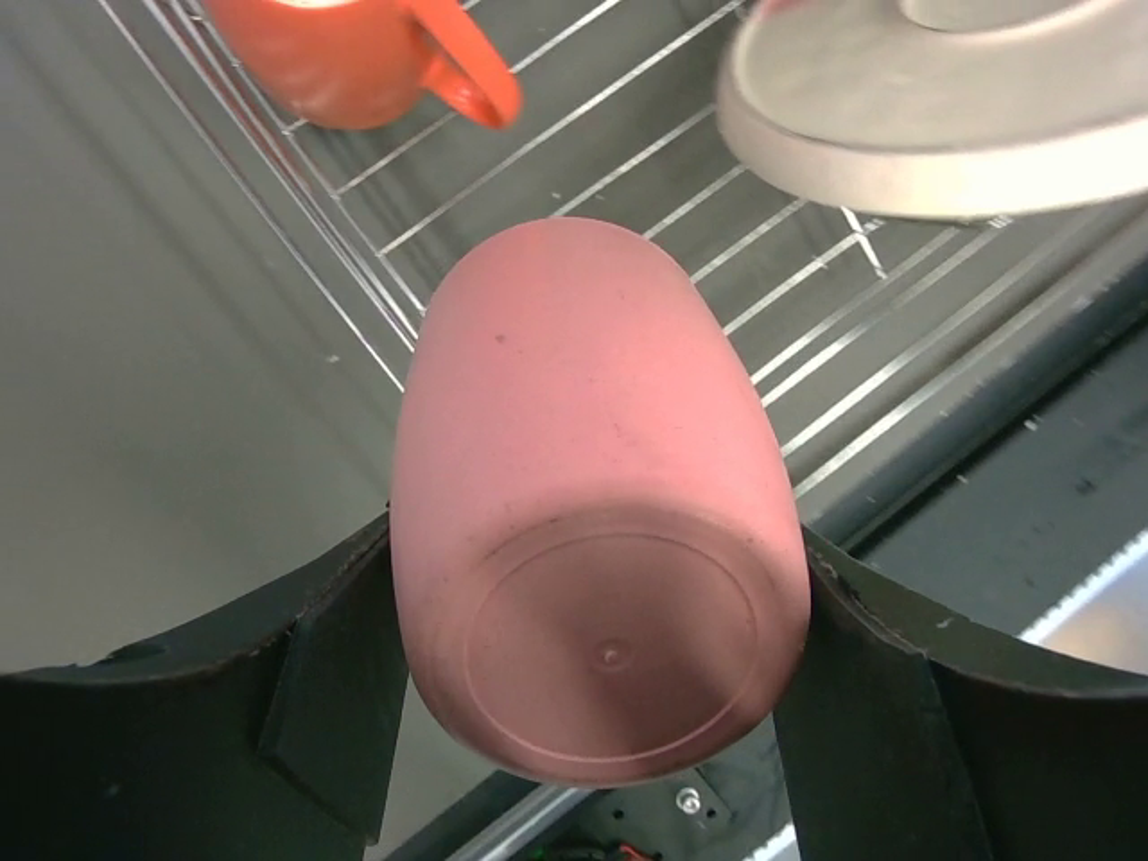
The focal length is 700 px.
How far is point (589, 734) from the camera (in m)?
0.097
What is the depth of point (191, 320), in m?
0.309
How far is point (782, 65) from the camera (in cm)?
25.4
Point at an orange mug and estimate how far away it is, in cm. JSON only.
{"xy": [348, 63], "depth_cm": 21.6}
